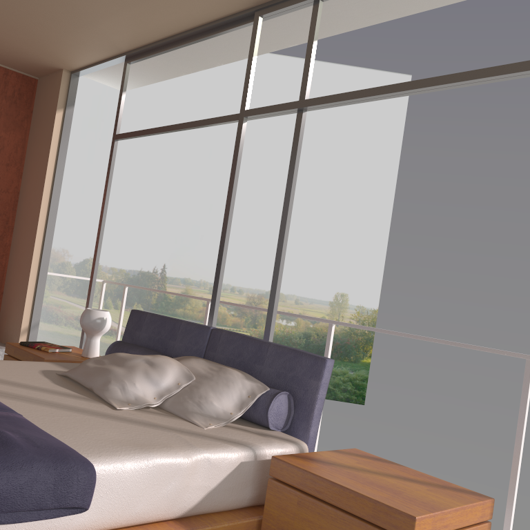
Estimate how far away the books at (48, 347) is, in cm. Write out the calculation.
Edges: (20, 342), (71, 352)
Real size ~ 37.8 cm
Apparent size = sqrt((71 - 20)**2 + (352 - 342)**2) = 52 px
Focal length ~ 610 px
Distance from the camera = focal length * real size / apparent size = 610 * 37.8 / 52 = 443.4 cm
